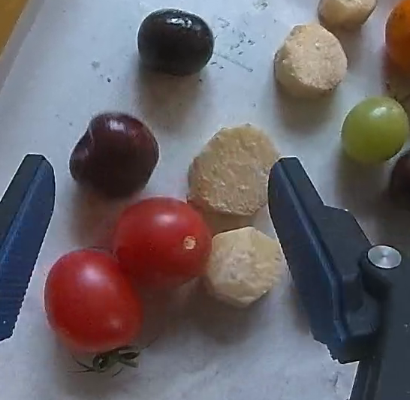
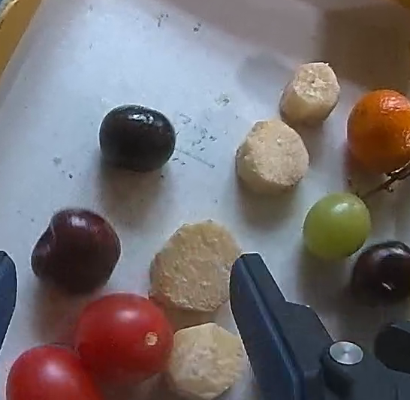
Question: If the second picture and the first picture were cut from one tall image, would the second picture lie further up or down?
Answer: Up

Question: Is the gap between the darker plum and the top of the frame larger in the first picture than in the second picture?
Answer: No

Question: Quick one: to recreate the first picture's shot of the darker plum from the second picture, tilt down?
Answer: Yes

